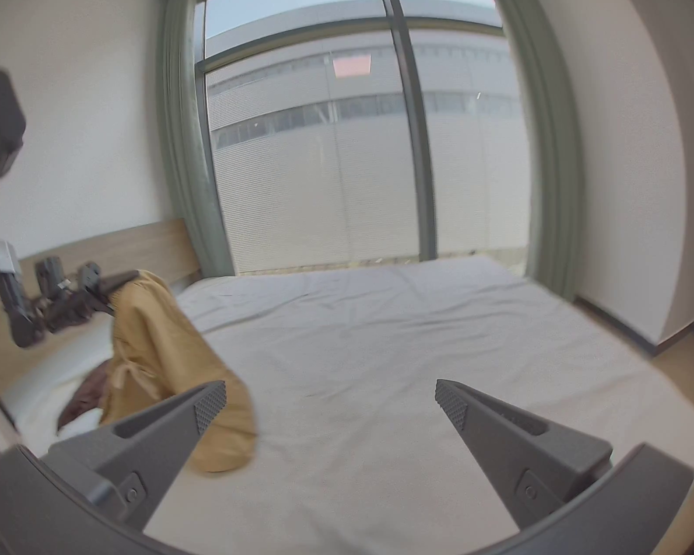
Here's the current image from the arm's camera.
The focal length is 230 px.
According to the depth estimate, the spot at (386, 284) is 1065 millimetres from the camera.
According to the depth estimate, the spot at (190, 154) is 1144 millimetres from the camera.
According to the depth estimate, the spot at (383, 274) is 1203 millimetres from the camera.
